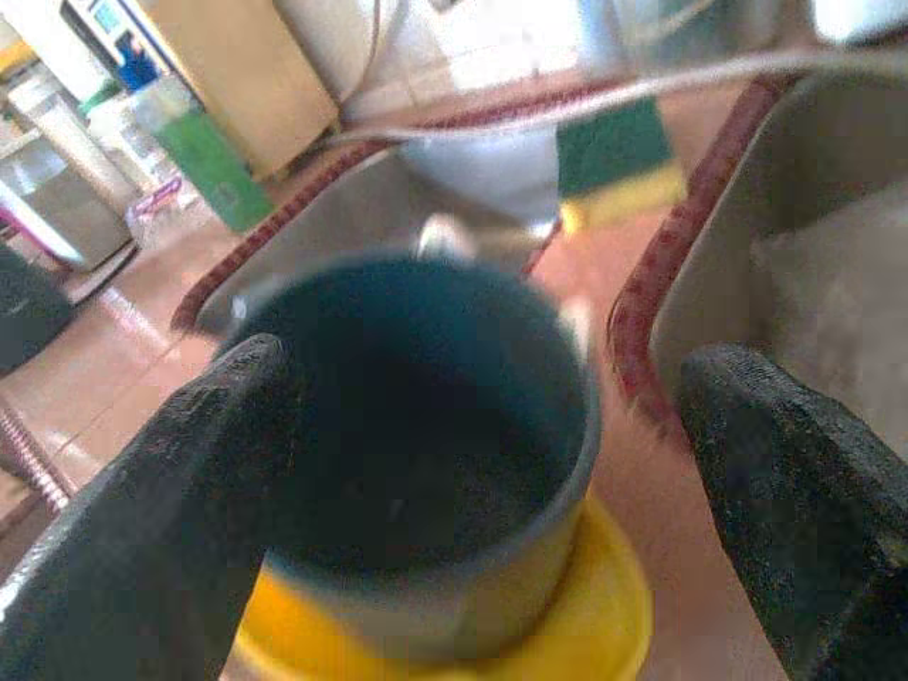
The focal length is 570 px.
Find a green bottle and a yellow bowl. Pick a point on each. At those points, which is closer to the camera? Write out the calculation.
Green bottle: pixel (168, 112), depth ~ 56.6 cm
Yellow bowl: pixel (593, 632), depth ~ 13.4 cm
Compare the depths: 13.4 < 56.6
Answer: yellow bowl
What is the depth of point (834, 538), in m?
0.06
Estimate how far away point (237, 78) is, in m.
0.65
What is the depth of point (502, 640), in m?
0.13
